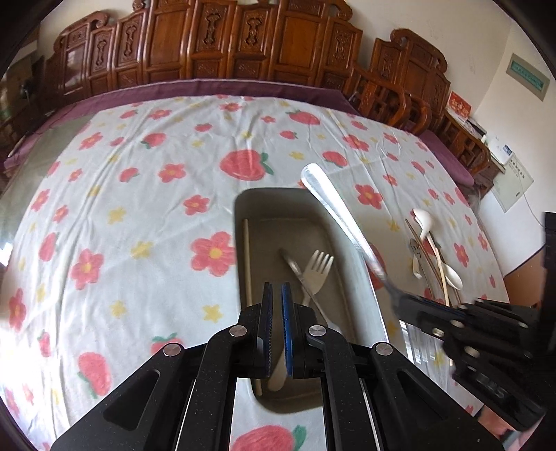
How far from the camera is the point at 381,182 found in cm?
36.6

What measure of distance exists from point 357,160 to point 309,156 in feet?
0.355

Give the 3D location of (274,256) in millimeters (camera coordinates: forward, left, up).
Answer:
(238, 4, -23)

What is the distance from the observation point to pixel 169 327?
175 mm

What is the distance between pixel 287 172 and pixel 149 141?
26.6 centimetres

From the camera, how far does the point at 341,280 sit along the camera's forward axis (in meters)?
0.233

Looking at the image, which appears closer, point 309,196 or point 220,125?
point 309,196

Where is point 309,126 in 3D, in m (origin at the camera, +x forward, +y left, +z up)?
(0.429, -0.071, 0.244)

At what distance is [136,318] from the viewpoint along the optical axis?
16.9 centimetres

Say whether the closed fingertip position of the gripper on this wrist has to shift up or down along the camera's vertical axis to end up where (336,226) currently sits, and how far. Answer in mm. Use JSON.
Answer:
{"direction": "up", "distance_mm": 46}

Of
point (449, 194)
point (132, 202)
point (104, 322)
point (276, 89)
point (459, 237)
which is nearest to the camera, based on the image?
point (104, 322)

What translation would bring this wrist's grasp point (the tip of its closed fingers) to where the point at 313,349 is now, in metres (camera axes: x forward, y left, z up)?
(-0.058, -0.014, -0.008)

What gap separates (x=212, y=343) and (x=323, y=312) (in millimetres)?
164

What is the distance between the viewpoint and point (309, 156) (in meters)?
0.360

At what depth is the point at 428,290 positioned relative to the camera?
0.825ft

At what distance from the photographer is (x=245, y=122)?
0.392 metres

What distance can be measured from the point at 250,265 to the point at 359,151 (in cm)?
35.0

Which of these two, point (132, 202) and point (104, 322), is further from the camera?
point (132, 202)

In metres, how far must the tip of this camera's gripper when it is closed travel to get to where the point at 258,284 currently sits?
0.090

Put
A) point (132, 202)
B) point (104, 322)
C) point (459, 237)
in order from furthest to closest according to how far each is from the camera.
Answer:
1. point (459, 237)
2. point (132, 202)
3. point (104, 322)

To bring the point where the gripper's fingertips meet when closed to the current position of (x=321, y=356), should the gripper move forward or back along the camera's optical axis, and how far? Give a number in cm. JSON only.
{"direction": "back", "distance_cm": 6.1}

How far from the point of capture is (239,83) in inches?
32.02

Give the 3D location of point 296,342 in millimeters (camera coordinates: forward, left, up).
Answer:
(75, -7, -41)

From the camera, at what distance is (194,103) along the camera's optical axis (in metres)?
0.420

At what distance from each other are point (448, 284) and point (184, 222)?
1.341 feet

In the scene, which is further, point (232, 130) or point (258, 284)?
point (232, 130)

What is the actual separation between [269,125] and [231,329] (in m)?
0.417
